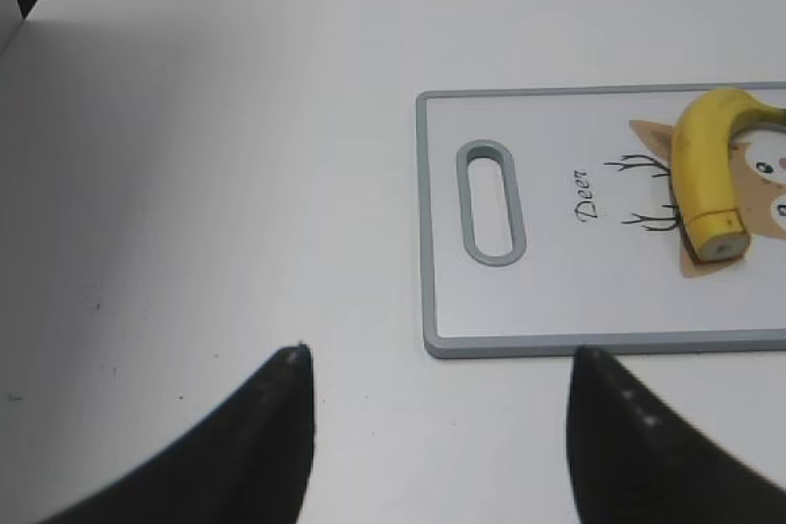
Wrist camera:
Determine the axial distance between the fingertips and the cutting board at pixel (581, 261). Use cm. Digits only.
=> 28.6
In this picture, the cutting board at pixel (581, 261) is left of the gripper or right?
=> right
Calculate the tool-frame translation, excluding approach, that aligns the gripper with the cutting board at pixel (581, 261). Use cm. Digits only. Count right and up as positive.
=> (9.4, -10.1)
